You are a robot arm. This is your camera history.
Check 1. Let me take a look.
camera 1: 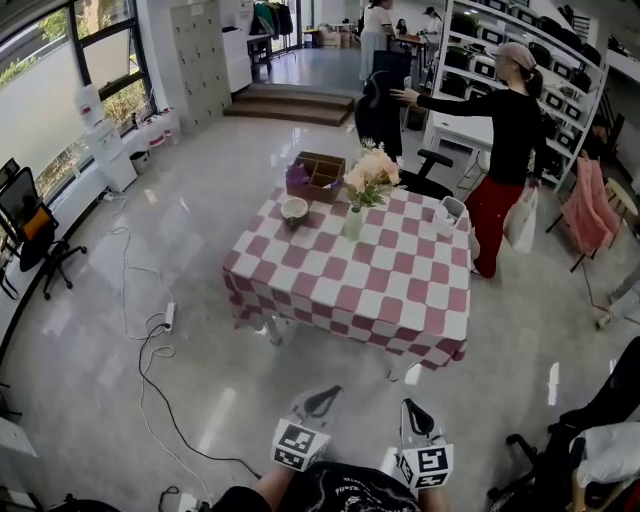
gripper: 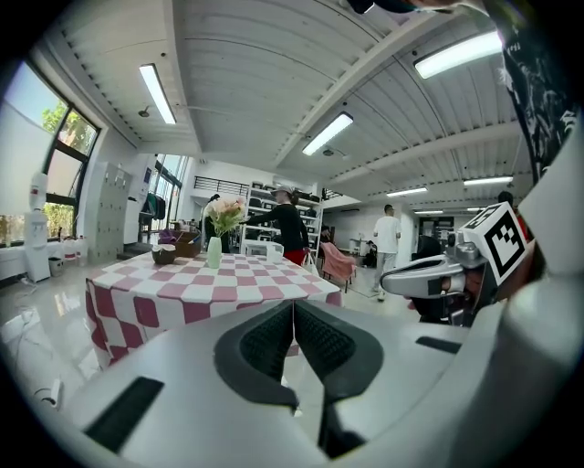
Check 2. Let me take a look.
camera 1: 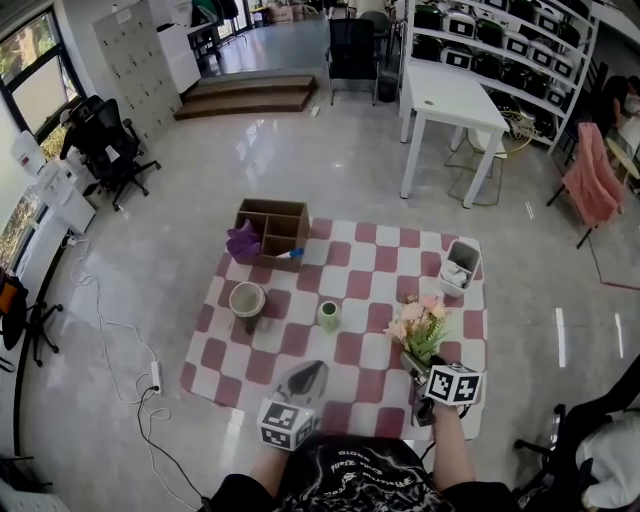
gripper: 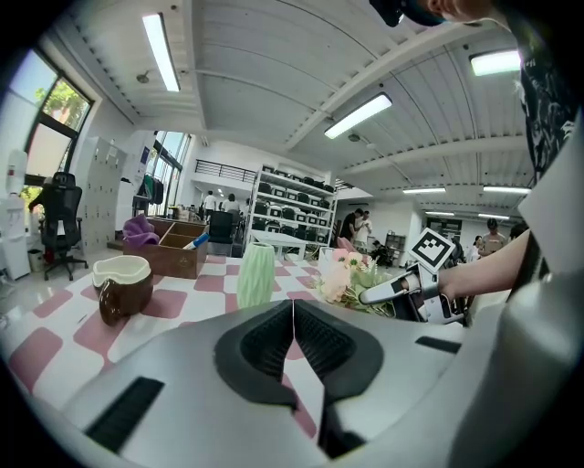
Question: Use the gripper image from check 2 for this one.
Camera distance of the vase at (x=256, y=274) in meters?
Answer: 0.18 m

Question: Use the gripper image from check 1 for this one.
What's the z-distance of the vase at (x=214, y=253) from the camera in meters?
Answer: 0.50 m

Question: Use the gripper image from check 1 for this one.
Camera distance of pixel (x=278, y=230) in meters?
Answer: 3.27 m

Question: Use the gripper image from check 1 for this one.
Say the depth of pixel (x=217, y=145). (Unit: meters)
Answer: 2.79 m

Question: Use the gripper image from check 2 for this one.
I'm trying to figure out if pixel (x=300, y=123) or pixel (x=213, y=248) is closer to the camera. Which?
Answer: pixel (x=300, y=123)

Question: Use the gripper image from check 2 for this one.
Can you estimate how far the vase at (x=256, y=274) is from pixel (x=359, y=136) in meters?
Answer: 2.56 m

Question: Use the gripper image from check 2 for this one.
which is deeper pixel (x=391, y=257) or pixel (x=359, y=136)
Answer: pixel (x=391, y=257)

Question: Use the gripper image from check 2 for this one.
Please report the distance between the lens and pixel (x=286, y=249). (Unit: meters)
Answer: 2.33 m

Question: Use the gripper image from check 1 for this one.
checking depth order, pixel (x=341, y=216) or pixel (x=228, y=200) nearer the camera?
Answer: pixel (x=228, y=200)

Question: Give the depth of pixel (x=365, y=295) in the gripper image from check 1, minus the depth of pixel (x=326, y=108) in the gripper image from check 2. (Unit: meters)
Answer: 0.69 m

